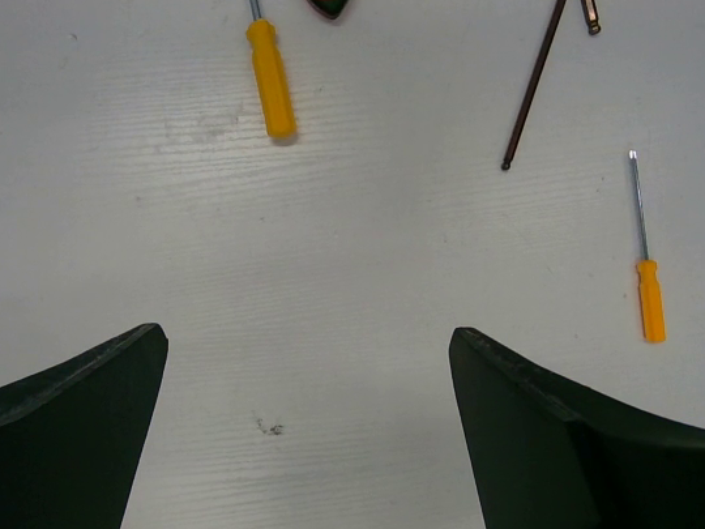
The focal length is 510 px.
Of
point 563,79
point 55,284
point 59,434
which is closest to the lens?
point 59,434

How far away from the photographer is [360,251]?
31.4 cm

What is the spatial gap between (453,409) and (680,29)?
273 millimetres

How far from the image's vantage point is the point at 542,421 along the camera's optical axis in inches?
3.51

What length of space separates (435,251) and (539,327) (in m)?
0.081

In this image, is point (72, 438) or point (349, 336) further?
point (349, 336)

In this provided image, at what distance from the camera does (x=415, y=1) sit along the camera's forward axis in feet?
1.033

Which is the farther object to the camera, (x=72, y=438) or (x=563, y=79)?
(x=563, y=79)

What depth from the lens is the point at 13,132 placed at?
0.298m

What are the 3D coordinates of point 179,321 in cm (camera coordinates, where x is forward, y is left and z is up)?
(30.6, 10.6, -3.5)

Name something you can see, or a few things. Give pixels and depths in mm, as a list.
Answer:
- hex key (541, 59): 318 mm
- orange-handled screwdriver (269, 68): 295 mm

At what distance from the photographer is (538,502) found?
3.57 inches

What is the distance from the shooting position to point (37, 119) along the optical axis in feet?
0.982

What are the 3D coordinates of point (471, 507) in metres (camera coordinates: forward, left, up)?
(0.319, -0.075, -0.153)

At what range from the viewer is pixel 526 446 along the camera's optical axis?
0.096 meters

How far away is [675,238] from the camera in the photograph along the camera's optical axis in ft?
1.072

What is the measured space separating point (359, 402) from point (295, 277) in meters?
0.087

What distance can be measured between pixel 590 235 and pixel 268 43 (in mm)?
227
